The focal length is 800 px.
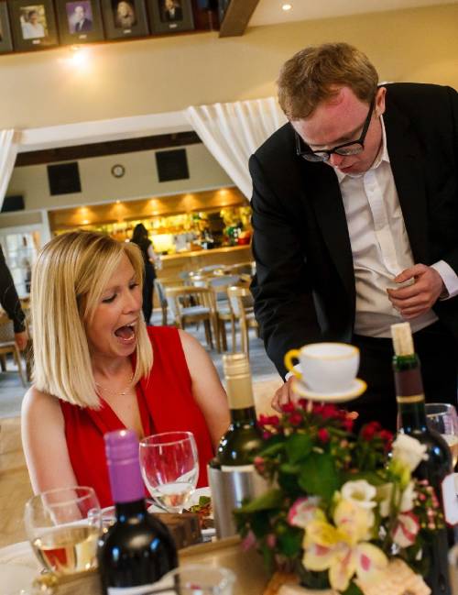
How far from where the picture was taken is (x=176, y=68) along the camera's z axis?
24.0ft

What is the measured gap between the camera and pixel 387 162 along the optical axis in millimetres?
2174

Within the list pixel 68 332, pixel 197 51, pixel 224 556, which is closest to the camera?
pixel 224 556

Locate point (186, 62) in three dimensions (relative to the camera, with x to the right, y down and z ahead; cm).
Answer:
(-39, -215, 733)

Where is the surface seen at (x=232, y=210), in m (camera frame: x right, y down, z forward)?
(0.07, -1.97, 18.05)

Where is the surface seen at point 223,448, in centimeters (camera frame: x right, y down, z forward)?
(-1, 21, 109)

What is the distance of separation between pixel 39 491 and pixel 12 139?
5.77m

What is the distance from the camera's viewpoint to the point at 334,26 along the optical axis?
7.41m

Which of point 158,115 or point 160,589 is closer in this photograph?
point 160,589

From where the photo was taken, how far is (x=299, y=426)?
2.92 ft

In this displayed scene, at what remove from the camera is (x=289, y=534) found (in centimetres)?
84

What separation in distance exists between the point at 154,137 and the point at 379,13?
373 inches

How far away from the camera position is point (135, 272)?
2154 millimetres

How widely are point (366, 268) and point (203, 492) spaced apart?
0.90m

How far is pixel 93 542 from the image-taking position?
3.38 ft

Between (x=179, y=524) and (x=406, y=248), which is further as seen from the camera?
(x=406, y=248)

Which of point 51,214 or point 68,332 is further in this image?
point 51,214

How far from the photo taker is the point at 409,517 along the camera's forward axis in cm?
86

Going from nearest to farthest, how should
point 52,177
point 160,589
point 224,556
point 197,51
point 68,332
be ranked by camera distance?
point 160,589, point 224,556, point 68,332, point 197,51, point 52,177

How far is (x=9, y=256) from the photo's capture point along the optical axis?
1706 cm

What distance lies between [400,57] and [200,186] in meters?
9.85

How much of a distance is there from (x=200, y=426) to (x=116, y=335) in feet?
1.10

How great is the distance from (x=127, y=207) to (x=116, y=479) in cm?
1716
